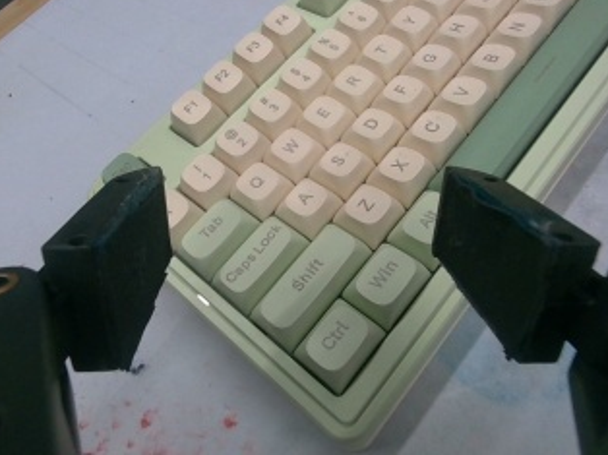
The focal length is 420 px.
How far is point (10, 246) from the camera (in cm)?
21.2
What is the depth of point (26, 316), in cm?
6.4
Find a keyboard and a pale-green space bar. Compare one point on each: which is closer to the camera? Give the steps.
Keyboard: pixel (384, 86), depth ~ 16.5 cm
Pale-green space bar: pixel (490, 151), depth ~ 13.7 cm
Comparison: 13.7 < 16.5
Answer: pale-green space bar
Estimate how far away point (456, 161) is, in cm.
14.0
